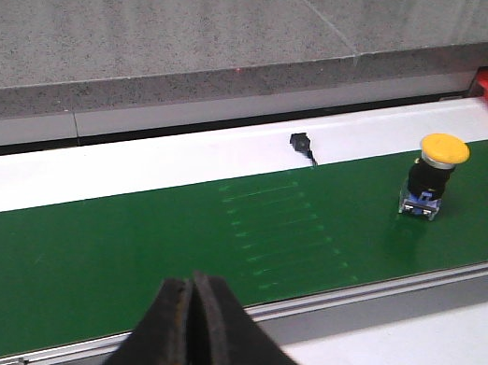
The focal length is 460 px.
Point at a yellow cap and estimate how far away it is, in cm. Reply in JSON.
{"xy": [443, 147], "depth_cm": 38.2}
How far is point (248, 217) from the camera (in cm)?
42.5
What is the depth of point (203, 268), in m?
0.38
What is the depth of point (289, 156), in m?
0.60
